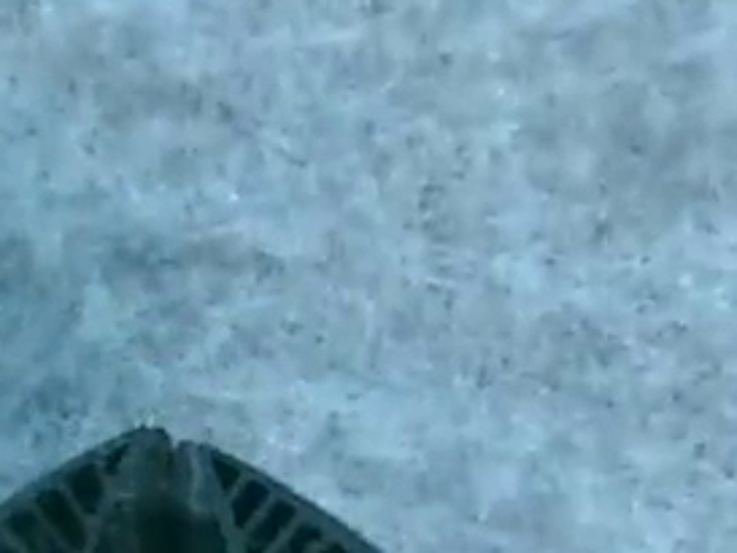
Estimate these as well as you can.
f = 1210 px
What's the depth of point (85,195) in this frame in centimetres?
Point (85,195) appears at a camera distance of 13.1 cm.
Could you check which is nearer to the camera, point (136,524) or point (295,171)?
Between point (136,524) and point (295,171), the lens is nearest to point (136,524).
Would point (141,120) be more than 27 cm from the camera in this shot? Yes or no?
No
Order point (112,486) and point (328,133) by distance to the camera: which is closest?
Comparing point (112,486) and point (328,133), the smaller distance from the camera belongs to point (112,486).
